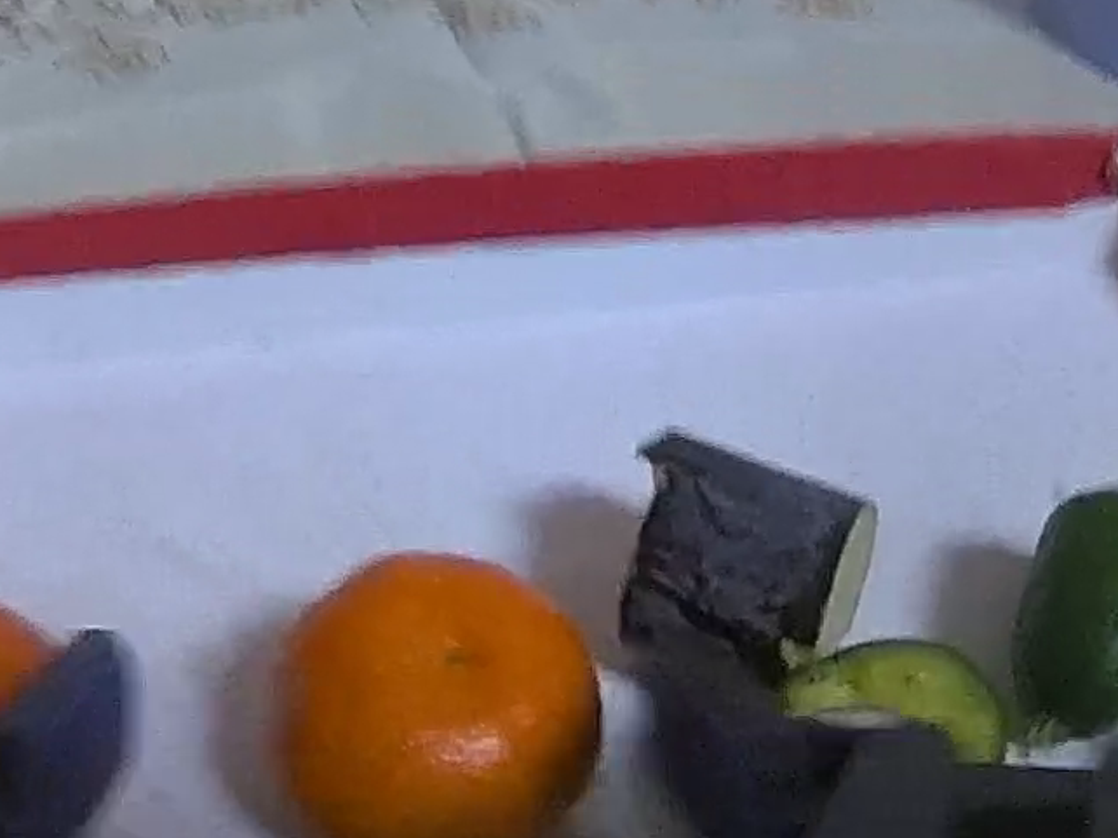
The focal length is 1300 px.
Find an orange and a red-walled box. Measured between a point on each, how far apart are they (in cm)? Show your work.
Orange: at (441, 720), depth ~ 14.6 cm
Red-walled box: at (427, 206), depth ~ 24.9 cm
Difference across the image ~ 7.0 cm
Depth difference = 24.9 - 14.6 = 10.3 cm
Distance = sqrt(difference across the image**2 + depth difference**2) = sqrt(7.0**2 + 10.3**2) = 12.5 cm
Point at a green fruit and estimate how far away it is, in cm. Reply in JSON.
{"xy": [1115, 607], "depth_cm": 16.4}
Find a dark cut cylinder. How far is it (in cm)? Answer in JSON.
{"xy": [751, 570], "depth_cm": 16.6}
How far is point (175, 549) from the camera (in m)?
0.215
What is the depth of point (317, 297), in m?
0.251
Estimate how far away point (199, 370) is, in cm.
25.0
